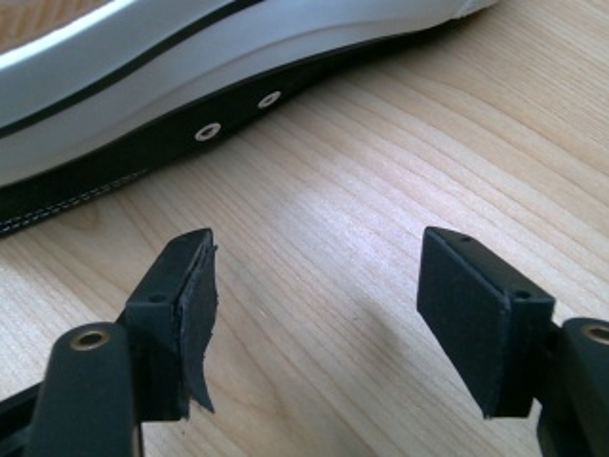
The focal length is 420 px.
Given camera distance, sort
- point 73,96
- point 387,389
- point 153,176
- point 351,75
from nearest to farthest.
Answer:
point 73,96 → point 387,389 → point 153,176 → point 351,75

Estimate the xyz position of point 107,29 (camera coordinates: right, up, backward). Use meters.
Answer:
(-0.035, 0.035, -0.071)

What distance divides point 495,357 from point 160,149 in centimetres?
9.7

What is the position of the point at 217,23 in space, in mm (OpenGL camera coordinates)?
(-19, 45, -90)

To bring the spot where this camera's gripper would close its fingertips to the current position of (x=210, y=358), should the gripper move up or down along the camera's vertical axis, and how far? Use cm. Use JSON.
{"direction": "down", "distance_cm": 3.0}

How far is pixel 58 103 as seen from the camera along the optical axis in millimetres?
72

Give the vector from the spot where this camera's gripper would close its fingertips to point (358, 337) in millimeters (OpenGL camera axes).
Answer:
(13, -25, -7)

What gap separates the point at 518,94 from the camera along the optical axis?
16.0cm

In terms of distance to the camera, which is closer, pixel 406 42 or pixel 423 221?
pixel 423 221

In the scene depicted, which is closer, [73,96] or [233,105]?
[73,96]

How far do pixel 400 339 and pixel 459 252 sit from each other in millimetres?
46

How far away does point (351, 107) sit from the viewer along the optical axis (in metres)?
0.152

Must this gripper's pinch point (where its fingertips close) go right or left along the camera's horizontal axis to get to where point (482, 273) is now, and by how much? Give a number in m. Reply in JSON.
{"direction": "right", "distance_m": 0.029}

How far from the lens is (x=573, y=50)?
171 millimetres

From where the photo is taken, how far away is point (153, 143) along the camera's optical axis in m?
0.111

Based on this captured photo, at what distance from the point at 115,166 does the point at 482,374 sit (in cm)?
10.2

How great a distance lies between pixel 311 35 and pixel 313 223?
5.5 centimetres

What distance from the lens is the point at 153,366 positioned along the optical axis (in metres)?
0.066

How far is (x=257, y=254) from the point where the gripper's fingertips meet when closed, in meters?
0.023

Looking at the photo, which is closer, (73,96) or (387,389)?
(73,96)

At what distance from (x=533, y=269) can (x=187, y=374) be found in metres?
0.111

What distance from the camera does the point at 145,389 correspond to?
0.220 ft

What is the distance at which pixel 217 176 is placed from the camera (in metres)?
0.137

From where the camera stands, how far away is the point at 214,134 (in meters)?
0.126

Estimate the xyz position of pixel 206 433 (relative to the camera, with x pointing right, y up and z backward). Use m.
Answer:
(-0.026, -0.053, -0.106)

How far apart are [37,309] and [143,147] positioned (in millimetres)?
57

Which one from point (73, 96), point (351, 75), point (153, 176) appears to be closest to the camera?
point (73, 96)
